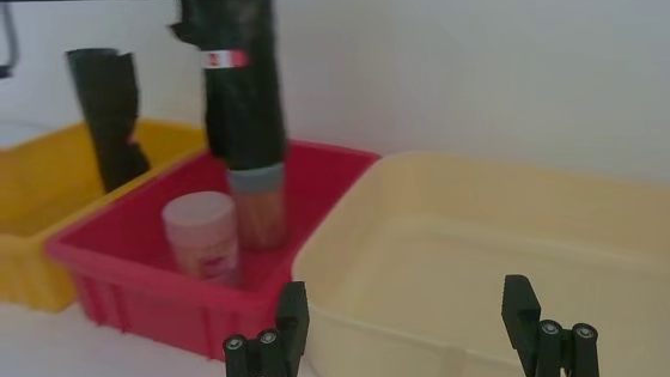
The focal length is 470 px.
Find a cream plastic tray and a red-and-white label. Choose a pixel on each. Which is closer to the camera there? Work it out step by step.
Cream plastic tray: pixel (655, 265), depth ≈ 42.9 cm
Red-and-white label: pixel (213, 60), depth ≈ 32.4 cm
Depths: 32.4 < 42.9
Answer: red-and-white label
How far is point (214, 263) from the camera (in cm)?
34.3
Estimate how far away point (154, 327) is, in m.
0.326
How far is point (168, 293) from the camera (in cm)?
28.9
